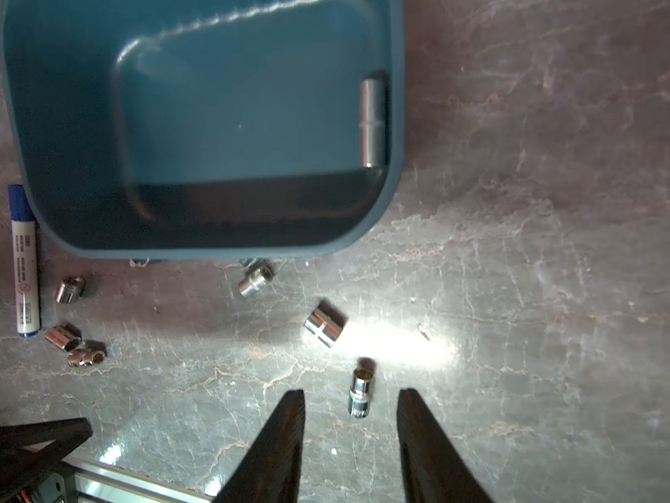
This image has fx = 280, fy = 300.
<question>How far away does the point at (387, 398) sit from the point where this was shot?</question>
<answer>21.8 cm</answer>
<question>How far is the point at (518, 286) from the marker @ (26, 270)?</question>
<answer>43.8 cm</answer>
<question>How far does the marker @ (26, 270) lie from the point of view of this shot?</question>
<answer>29.1 cm</answer>
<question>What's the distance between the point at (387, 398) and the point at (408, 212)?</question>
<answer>13.3 cm</answer>
